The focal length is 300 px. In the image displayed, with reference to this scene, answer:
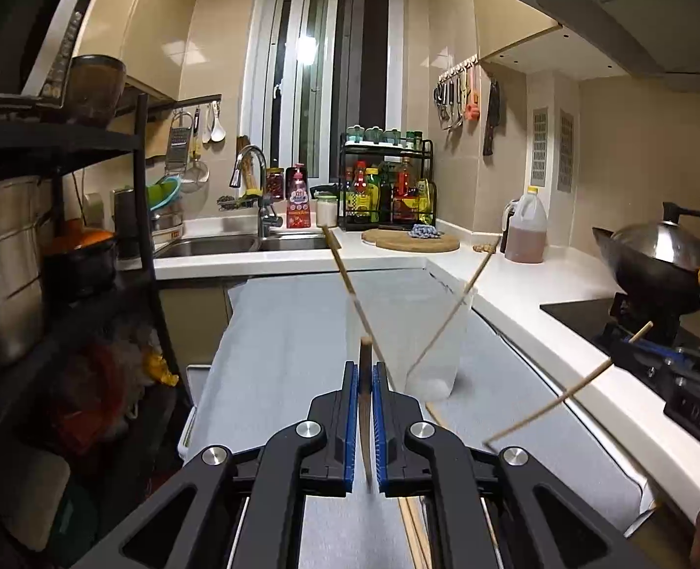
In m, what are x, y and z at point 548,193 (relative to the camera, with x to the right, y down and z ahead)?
(0.678, -0.322, 0.843)

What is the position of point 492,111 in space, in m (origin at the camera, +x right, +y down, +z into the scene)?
(0.480, -0.604, 0.833)

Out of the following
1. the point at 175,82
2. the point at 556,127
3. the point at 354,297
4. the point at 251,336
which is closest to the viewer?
the point at 354,297

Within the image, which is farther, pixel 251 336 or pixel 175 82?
pixel 175 82

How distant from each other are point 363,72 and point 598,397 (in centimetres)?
155.9

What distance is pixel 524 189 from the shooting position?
0.955m

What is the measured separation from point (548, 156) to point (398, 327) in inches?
36.73

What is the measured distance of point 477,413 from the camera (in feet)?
1.114

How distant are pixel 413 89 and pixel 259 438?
1.502 metres

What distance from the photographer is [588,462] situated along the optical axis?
0.225m

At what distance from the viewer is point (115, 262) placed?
2.070 ft

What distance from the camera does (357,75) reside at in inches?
48.68

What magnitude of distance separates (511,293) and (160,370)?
1017mm

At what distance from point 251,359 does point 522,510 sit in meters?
0.464

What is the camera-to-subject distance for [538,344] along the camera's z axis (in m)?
0.409

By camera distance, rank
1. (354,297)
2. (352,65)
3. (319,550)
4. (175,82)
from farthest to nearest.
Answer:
(352,65), (175,82), (354,297), (319,550)

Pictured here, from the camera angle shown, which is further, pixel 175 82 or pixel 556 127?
pixel 175 82

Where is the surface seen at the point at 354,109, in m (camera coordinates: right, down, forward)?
(0.014, -0.855, 1.305)

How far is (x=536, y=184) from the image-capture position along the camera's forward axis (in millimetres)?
896

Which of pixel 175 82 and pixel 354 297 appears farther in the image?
pixel 175 82

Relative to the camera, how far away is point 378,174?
1245 mm

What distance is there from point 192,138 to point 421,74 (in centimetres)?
112.0

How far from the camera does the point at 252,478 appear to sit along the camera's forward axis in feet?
0.204
